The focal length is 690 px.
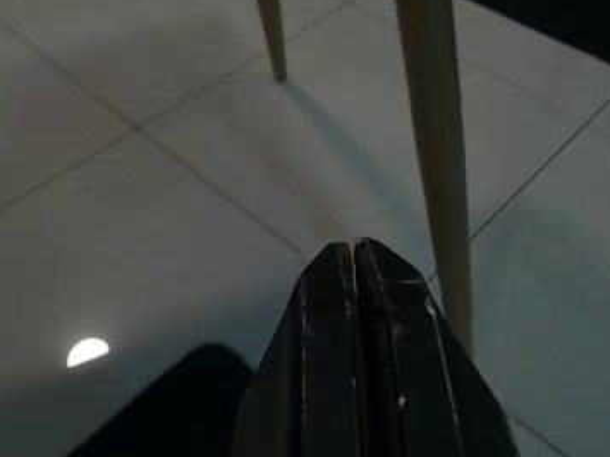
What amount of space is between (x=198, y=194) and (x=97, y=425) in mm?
367

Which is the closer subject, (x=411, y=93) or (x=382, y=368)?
(x=382, y=368)

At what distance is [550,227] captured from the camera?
988 millimetres

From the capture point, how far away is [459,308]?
0.785m

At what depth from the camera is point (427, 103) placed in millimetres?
586

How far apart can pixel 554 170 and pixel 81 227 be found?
72.1 cm

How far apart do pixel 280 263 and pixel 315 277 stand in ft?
2.844

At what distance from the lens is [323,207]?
102.4 cm

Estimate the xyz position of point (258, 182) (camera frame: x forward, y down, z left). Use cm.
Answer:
(105.6, -7.1, 7.1)

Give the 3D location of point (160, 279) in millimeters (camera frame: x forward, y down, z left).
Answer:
(939, 68, 196)

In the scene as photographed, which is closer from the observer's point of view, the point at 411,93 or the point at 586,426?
the point at 411,93

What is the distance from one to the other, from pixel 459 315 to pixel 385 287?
2.394 ft

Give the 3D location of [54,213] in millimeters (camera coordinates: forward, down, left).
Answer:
(1009, -22, 370)

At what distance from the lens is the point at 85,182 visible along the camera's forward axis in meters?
1.051

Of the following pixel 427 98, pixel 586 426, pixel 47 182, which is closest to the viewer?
pixel 427 98

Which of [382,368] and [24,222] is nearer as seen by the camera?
[382,368]

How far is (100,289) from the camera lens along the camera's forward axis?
0.928 meters

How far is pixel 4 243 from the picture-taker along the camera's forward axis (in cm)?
97.3

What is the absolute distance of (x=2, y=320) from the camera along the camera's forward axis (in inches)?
35.38

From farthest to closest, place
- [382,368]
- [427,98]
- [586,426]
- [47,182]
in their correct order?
[47,182] → [586,426] → [427,98] → [382,368]

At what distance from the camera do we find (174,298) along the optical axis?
919 mm

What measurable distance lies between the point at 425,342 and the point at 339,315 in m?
0.011

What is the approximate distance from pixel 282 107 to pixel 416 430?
3.692 ft
